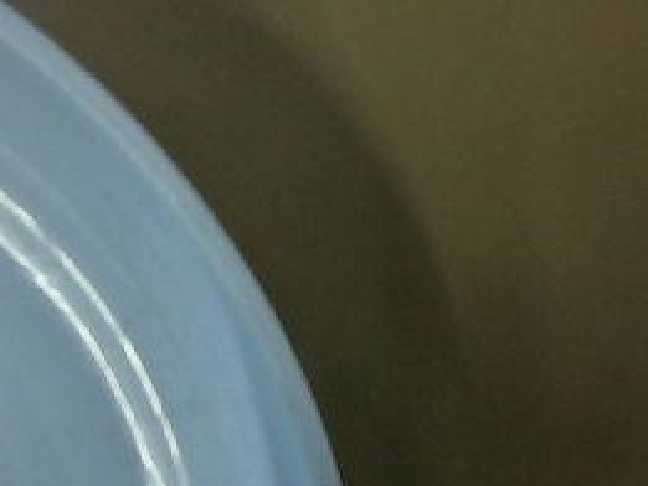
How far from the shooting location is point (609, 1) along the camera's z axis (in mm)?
148

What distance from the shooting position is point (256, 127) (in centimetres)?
15.0

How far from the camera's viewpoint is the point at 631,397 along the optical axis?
0.160m

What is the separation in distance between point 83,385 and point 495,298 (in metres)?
0.056

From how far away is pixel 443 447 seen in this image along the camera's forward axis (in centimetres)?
16.0

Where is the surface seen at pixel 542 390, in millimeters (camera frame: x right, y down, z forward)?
(30, 20, 159)

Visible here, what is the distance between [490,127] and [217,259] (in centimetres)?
4.0

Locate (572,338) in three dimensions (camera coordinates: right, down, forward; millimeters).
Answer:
(33, 13, 157)

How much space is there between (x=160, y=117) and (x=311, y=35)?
0.022 meters

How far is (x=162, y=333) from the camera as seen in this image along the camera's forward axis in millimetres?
146

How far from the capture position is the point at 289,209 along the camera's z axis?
0.499 ft

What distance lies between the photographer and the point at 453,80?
149mm

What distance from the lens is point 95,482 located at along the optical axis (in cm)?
15.2

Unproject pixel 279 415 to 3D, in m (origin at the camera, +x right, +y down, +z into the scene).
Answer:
(-0.006, 0.022, 0.145)

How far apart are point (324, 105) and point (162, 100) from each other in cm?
2.1

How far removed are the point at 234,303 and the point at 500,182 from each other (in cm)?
3.9

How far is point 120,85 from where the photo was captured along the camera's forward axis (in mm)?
148

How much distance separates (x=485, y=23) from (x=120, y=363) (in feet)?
0.210
